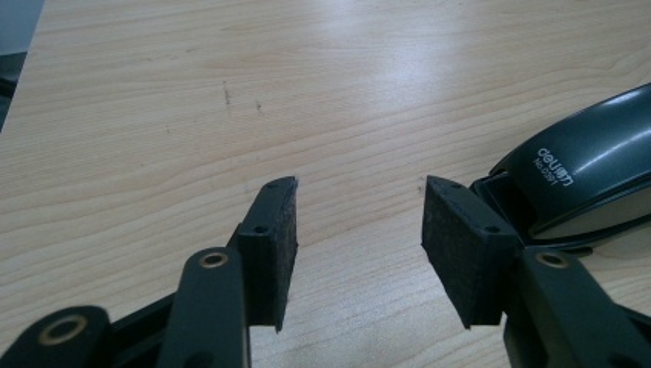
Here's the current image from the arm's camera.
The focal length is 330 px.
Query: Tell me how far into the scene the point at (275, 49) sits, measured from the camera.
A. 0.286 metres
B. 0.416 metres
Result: A
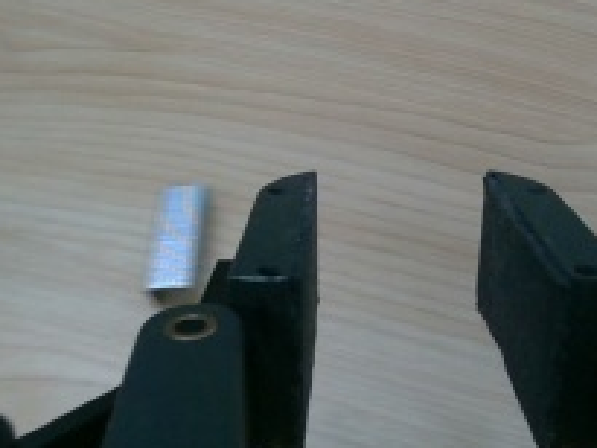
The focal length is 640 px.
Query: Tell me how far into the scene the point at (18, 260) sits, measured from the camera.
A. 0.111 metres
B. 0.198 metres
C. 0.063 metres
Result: B
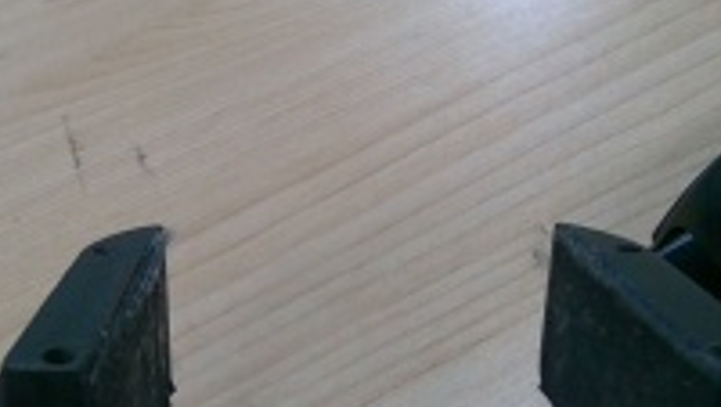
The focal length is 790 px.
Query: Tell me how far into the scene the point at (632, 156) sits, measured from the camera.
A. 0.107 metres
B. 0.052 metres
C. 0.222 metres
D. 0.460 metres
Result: C
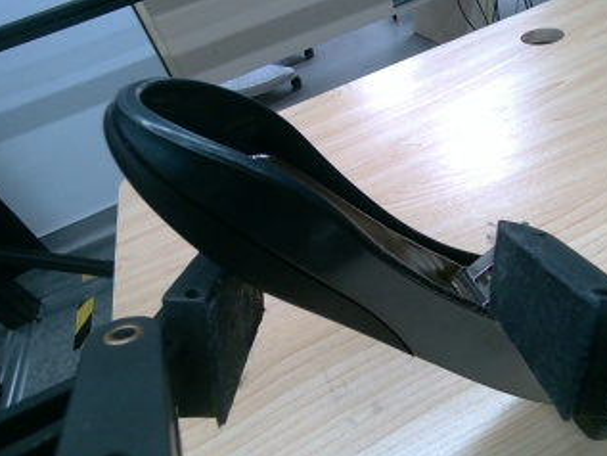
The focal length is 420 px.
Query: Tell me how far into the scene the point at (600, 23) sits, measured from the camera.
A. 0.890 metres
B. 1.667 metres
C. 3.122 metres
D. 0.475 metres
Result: D
